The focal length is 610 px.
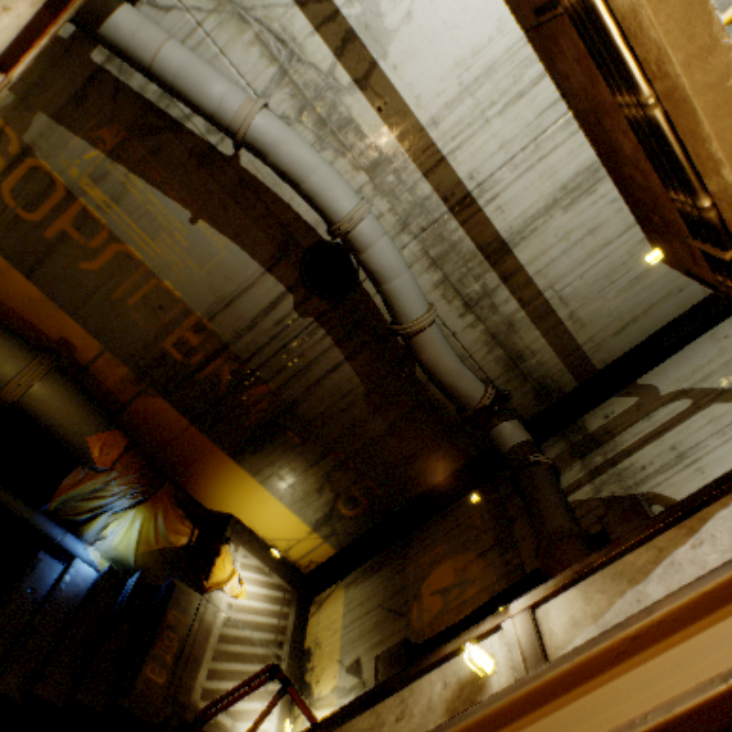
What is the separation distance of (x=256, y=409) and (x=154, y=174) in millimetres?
3541

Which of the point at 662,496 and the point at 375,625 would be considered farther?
the point at 375,625

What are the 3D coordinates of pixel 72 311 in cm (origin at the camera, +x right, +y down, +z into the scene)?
(-411, -73, 907)

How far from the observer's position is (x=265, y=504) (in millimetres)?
10281

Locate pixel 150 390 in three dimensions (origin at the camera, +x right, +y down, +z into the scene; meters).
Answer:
(-3.23, 0.42, 9.52)

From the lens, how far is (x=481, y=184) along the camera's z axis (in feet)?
27.0

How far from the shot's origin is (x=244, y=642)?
8.57 meters

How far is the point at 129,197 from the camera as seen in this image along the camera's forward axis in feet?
27.8

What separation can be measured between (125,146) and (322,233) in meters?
2.64

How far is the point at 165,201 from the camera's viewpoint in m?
8.46

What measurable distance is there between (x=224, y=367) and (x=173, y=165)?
2.84m

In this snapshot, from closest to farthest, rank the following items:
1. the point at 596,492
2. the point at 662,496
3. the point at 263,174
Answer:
the point at 662,496
the point at 596,492
the point at 263,174

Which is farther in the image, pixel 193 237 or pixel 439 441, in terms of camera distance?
pixel 439 441

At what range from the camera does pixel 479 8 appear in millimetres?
7496

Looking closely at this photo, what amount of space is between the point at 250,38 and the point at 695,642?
7.82 m

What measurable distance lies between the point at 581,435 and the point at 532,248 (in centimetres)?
281

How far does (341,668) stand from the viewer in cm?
844

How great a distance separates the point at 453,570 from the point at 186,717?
3.81m

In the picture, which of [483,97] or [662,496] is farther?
[483,97]

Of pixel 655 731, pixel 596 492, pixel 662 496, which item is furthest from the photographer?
pixel 596 492

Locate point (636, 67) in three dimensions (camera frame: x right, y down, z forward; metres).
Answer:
(1.24, -1.35, 2.78)

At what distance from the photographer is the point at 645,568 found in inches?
120

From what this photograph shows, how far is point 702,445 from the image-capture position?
6.86 metres
